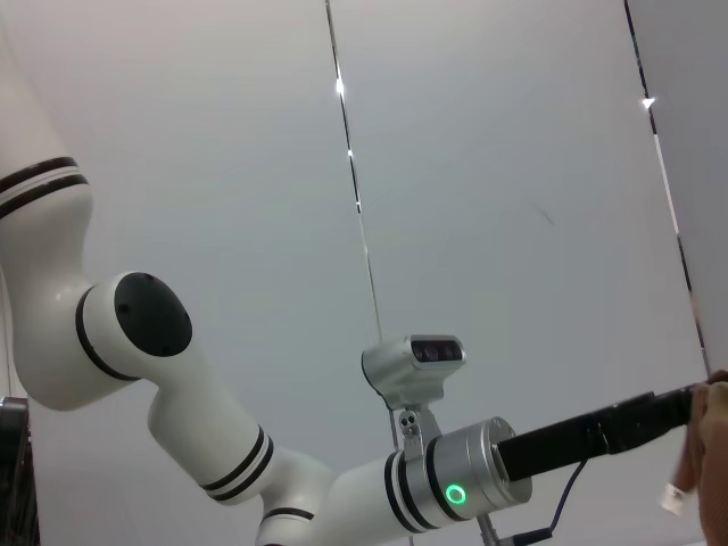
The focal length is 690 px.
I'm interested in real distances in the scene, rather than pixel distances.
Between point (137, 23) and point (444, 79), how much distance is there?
397mm

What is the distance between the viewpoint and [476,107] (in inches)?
35.76

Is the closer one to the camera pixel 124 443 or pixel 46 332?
pixel 46 332

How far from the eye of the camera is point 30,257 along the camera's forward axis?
46.5cm

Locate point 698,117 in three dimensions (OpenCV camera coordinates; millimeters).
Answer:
(393, -189, 836)

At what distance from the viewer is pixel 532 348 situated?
2.848 ft

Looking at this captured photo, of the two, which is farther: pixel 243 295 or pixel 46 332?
pixel 243 295

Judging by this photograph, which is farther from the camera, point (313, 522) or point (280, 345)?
point (280, 345)

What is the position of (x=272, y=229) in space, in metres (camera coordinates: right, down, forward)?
(-0.124, -0.057, 0.859)

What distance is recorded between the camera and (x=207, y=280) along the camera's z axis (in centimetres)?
84.5

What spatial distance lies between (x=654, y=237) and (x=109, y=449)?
72.3cm

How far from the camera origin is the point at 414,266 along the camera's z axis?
2.850ft

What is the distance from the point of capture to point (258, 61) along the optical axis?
888mm

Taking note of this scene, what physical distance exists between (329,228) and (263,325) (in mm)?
147

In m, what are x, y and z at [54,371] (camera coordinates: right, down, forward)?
(-0.214, 0.065, 0.469)

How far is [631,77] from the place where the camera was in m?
0.94

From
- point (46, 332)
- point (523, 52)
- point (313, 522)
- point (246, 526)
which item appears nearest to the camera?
point (46, 332)

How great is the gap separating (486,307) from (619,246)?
0.635ft

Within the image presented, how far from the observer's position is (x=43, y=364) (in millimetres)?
469

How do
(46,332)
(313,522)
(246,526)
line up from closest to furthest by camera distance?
(46,332) < (313,522) < (246,526)

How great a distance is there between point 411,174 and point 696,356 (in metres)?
0.43

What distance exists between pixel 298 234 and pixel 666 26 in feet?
1.74

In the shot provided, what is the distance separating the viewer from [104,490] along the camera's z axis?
0.80 m
